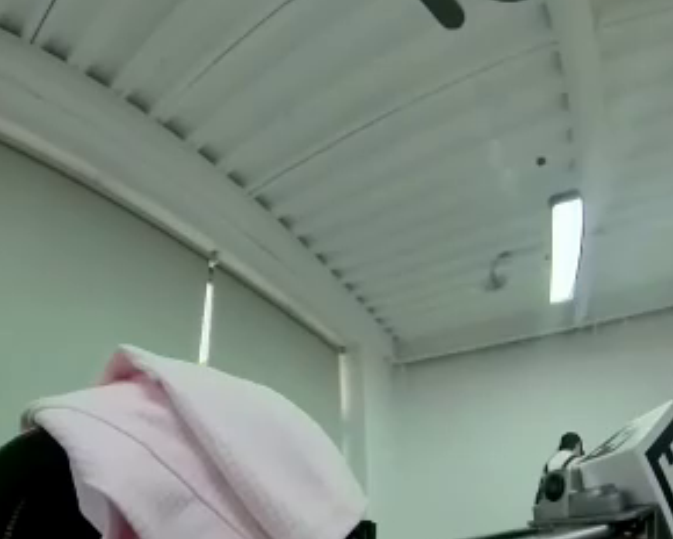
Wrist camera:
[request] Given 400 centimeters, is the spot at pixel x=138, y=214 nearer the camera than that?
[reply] yes
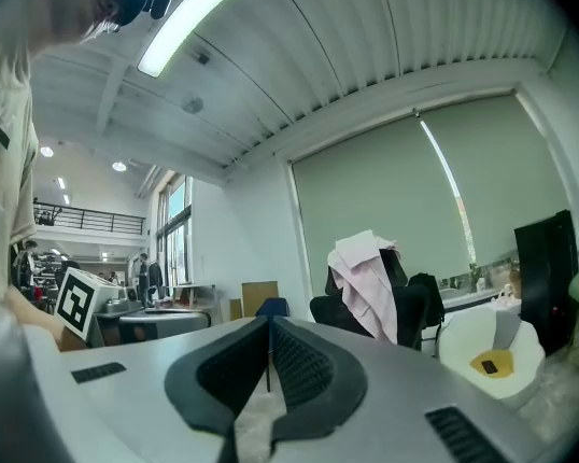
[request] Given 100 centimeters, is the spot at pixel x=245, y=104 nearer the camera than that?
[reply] no
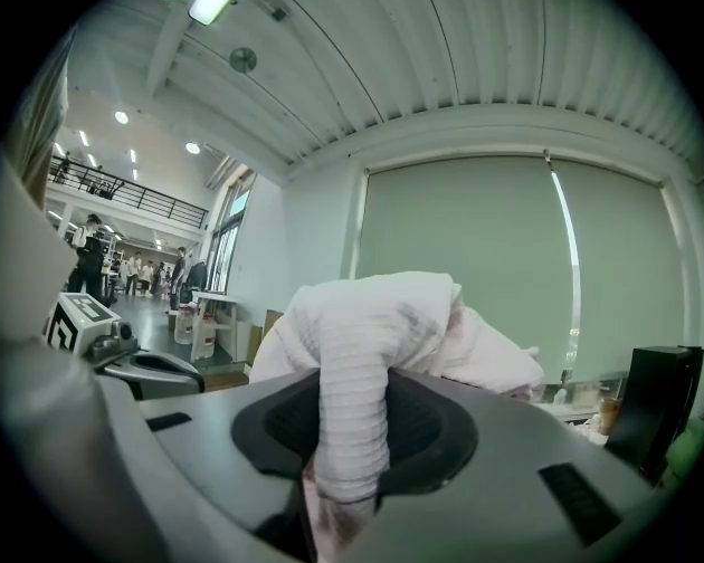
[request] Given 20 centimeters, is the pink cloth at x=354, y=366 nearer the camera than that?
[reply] yes
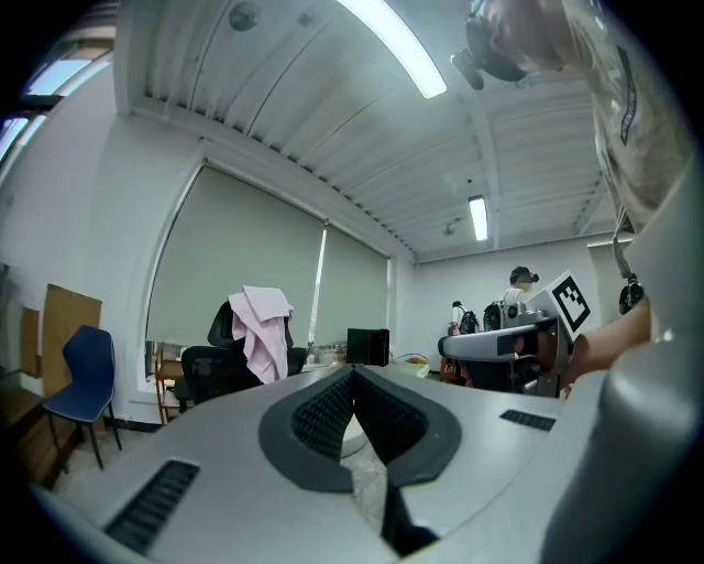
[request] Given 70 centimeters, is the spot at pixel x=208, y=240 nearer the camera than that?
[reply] no
